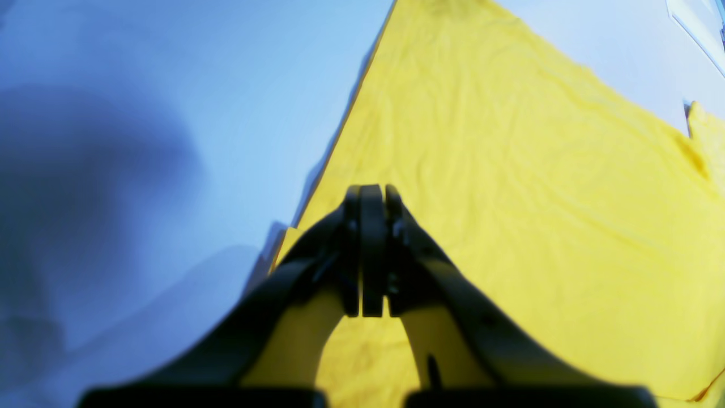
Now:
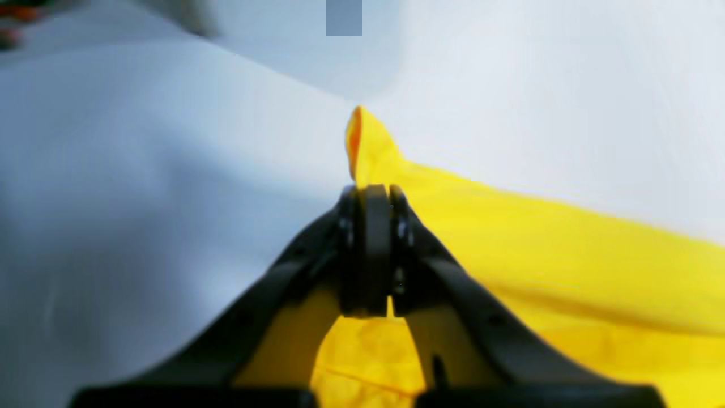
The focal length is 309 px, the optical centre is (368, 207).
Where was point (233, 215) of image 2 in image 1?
[281, 64]
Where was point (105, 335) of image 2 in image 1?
[107, 129]
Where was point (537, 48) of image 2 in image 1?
[586, 41]
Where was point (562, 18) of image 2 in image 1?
[611, 26]
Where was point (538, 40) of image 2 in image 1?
[589, 35]
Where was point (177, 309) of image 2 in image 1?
[198, 132]
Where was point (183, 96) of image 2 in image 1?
out of view
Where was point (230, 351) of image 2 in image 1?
on the gripper
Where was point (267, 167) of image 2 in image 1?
[327, 33]
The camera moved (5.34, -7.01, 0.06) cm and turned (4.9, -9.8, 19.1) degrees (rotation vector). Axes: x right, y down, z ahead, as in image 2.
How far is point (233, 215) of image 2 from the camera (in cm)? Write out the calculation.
Match in image 1: (281, 64)
Lens distortion: small
Without the rotation = (281, 64) rotated by (-4.9, 9.8, -19.1) degrees = (302, 125)
Disparity in y = 125 - 215 = -90 px
Pixels from centre = 125 - 207 = -82 px
Depth = (focal length * move down - pixels from centre * move ahead) / disparity = (309 * (-7.01) - (-82) * 0.06) / (-90) = (-2166.09 - (-4.92)) / (-90) = -2161.17 / (-90) = 24.0 cm
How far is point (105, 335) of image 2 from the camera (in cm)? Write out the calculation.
Match in image 1: (107, 129)
Lens distortion: small
Without the rotation = (107, 129) rotated by (-4.9, 9.8, -19.1) degrees = (182, 234)
Disparity in y = 234 - 335 = -101 px
Pixels from centre = 234 - 207 = 27 px
Depth = (focal length * move down - pixels from centre * move ahead) / disparity = (309 * (-7.01) - 27 * 0.06) / (-101) = (-2166.09 - 1.62) / (-101) = -2167.71 / (-101) = 21.5 cm
